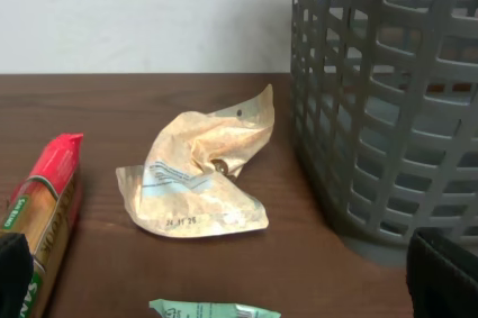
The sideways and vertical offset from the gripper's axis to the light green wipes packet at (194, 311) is 4 millimeters to the left and 130 millimeters down.
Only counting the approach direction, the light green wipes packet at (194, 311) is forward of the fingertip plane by 81 millimeters.
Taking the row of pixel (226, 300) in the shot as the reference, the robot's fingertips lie above it.
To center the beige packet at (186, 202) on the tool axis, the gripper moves 13 millimeters to the left and 116 millimeters down.
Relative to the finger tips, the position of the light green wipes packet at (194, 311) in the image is lower.
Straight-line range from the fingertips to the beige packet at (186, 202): 208 millimeters.
